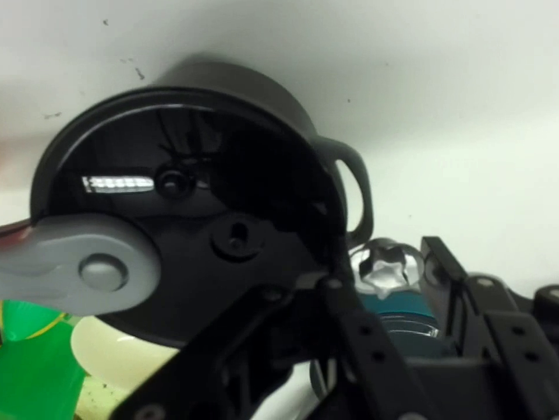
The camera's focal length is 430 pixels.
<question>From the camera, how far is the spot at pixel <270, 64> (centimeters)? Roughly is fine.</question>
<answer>About 22 cm</answer>
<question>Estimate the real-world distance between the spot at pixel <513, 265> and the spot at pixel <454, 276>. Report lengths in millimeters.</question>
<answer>About 180 mm</answer>
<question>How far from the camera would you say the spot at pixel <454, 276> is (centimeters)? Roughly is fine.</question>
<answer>About 13 cm</answer>
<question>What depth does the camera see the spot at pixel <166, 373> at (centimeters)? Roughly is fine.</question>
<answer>About 9 cm</answer>
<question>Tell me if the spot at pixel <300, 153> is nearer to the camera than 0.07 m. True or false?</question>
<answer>False</answer>
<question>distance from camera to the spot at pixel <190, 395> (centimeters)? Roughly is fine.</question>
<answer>About 9 cm</answer>
